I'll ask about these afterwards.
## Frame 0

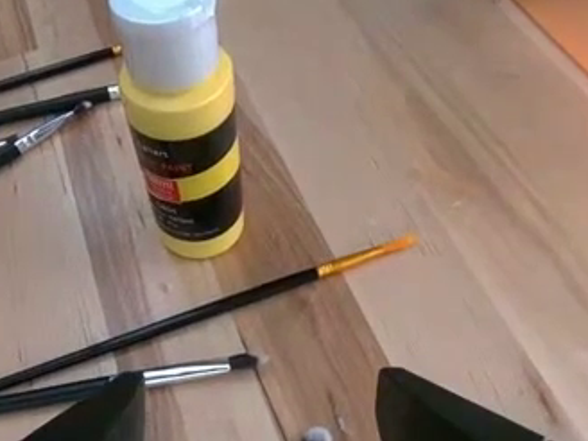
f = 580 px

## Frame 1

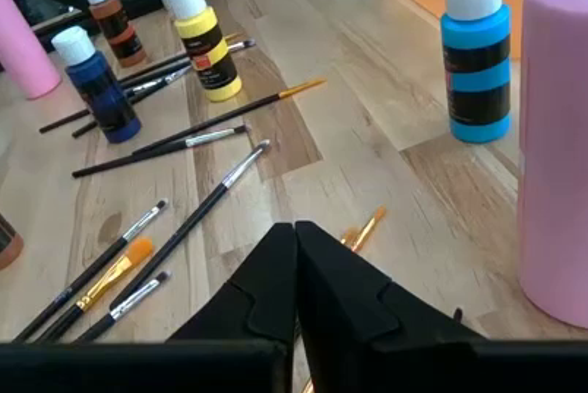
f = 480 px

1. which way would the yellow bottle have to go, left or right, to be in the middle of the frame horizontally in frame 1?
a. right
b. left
a. right
